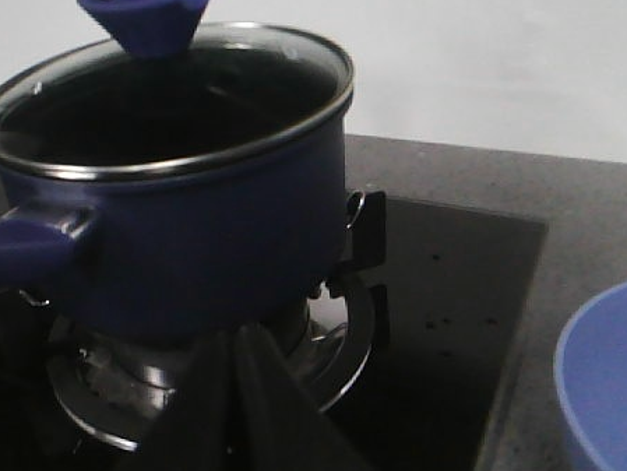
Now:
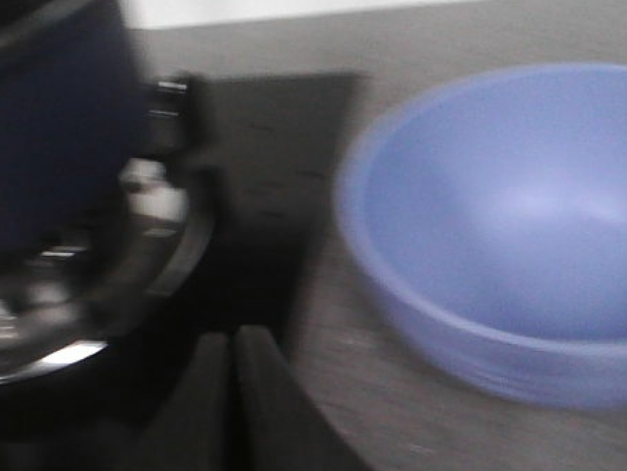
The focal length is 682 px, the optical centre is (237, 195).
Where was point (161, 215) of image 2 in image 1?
[324, 324]
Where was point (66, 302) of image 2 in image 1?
hidden
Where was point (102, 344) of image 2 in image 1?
hidden
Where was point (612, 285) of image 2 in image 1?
out of view
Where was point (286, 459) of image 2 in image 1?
on the gripper
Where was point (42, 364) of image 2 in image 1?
hidden
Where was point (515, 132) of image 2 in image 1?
out of view
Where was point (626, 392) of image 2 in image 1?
out of view
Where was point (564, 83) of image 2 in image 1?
out of view
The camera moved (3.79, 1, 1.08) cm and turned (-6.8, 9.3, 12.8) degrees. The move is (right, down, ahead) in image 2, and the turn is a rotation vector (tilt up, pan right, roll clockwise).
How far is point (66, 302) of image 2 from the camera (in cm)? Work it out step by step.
In image 1: hidden, so can't triangulate
Depth ≈ 32.3 cm
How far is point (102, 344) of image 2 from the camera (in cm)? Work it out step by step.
In image 1: hidden, so can't triangulate
Depth ≈ 30.7 cm
